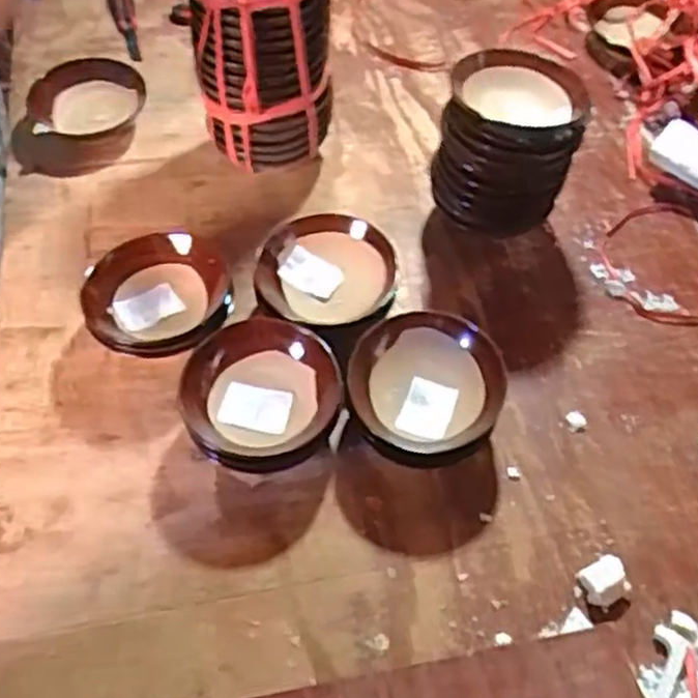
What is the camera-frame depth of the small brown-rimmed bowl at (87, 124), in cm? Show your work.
Edge pixels: (13, 127), (135, 127)
Actual size across the line of sight ≈ 17.0 cm
Size in the image = 135 − 13 = 122 px
Focal length ≈ 810 px
Distance = focal length × actual size ÷ size in the image = 810 × 17.0 ÷ 122 = 112.9 cm
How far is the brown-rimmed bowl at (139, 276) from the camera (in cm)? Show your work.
Edge pixels: (80, 291), (233, 291)
Actual size across the line of sight ≈ 17.6 cm
Size in the image = 233 − 80 = 153 px
Distance = focal length × actual size ÷ size in the image = 810 × 17.6 ÷ 153 = 93.2 cm
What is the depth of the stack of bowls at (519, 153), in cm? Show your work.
Edge pixels: (525, 51), (484, 234)
Actual size across the line of sight ≈ 22.9 cm
Size in the image = √((525 − 484)² + (234 − 51)²) = 188 px
Distance = focal length × actual size ÷ size in the image = 810 × 22.9 ÷ 188 = 98.7 cm
